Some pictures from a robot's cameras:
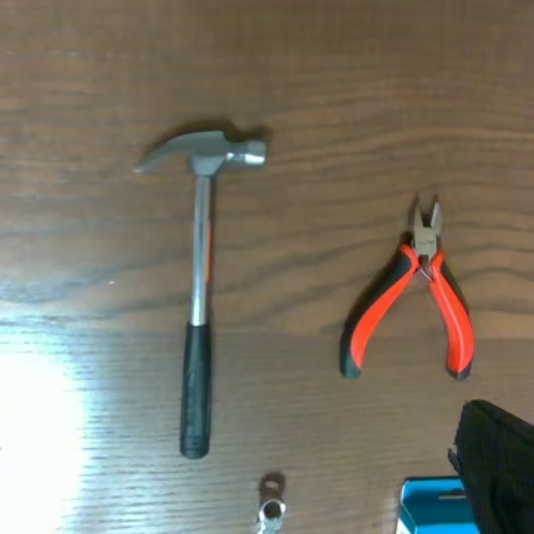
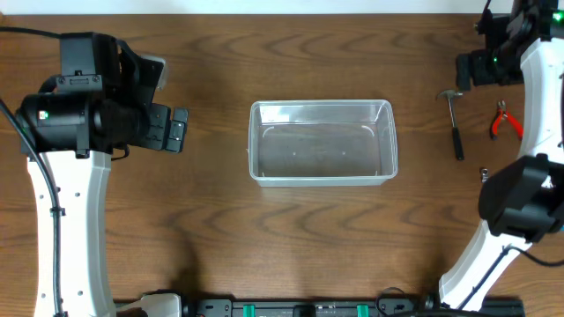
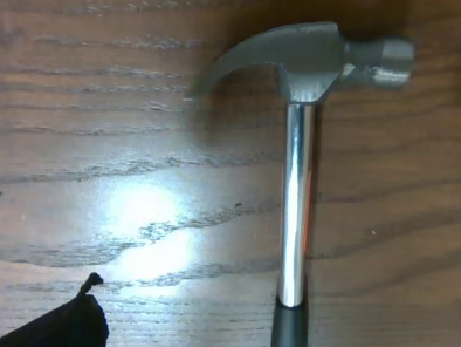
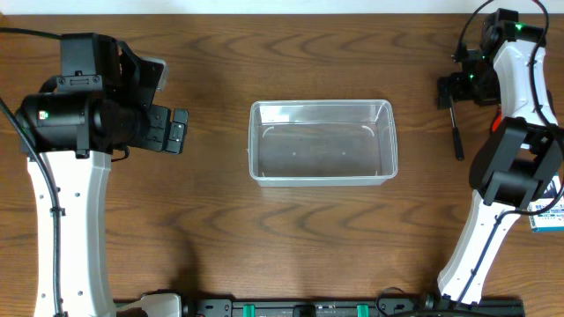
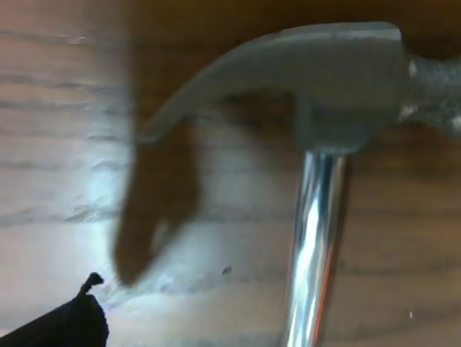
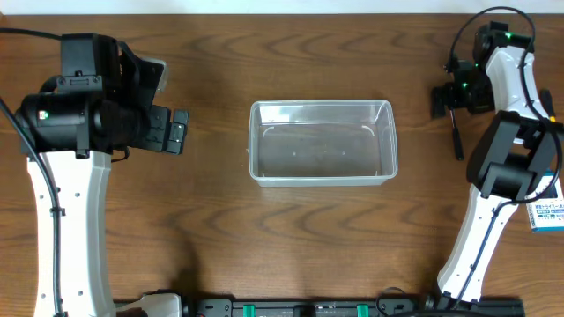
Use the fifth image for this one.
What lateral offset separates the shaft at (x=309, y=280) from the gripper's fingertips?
Maybe 0.7 cm to the right.
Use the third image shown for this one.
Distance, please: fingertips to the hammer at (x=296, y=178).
Estimated at 5.5 cm.
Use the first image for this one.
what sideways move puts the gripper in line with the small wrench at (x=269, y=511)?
Something like 2.9 cm to the right.
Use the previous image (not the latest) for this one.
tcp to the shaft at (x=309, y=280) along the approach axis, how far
0.8 cm more.
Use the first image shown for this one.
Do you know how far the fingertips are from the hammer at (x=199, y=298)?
I estimate 17.2 cm.
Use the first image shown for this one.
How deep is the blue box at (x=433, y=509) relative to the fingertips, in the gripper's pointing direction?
Roughly 14.0 cm ahead of the tips.
